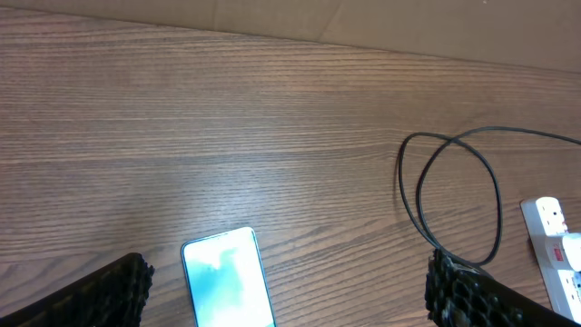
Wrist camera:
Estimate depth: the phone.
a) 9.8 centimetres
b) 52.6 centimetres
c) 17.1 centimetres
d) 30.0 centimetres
d
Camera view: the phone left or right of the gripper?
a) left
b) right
a
